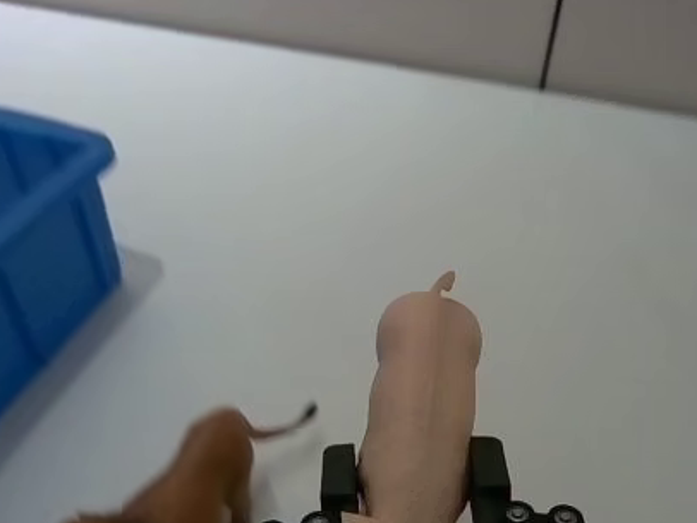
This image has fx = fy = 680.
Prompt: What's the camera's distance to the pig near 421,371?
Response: 16.6 centimetres

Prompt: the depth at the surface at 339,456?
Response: 16.3 centimetres

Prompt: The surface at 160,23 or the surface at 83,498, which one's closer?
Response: the surface at 83,498

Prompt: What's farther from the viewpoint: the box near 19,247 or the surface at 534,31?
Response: the surface at 534,31

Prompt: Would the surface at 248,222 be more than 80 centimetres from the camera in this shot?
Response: no

